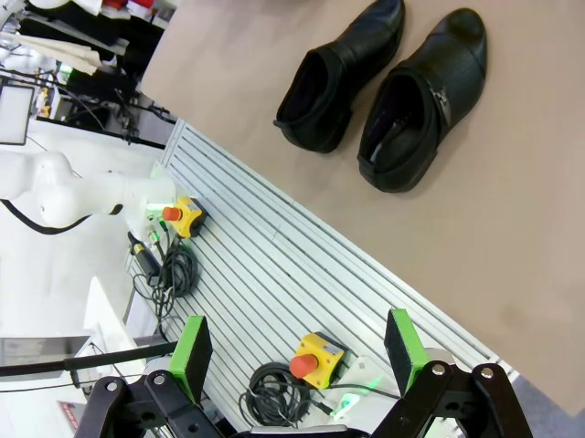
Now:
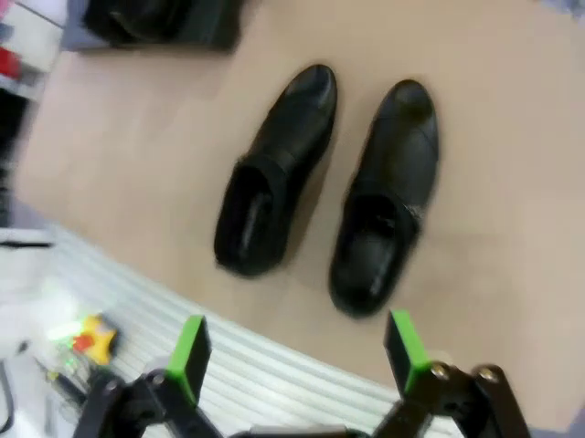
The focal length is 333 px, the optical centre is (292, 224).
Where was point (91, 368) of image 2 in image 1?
[173, 241]
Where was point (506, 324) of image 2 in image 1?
[530, 249]
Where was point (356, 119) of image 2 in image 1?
[420, 39]
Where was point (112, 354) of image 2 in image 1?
[196, 231]
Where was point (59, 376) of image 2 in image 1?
[143, 249]
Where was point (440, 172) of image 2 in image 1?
[485, 88]
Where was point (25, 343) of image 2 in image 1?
[120, 207]
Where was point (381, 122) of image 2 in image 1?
[432, 37]
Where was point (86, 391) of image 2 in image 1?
[162, 264]
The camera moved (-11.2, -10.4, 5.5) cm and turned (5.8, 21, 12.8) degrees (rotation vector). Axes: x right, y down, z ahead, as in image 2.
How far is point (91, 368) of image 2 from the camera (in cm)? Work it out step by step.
Match in image 1: (173, 241)
Lens distortion: too large to triangulate
Estimated depth ~ 64.2 cm
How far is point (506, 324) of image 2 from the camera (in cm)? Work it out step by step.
Match in image 1: (530, 249)
Lens distortion: too large to triangulate
Estimated depth ~ 33.0 cm
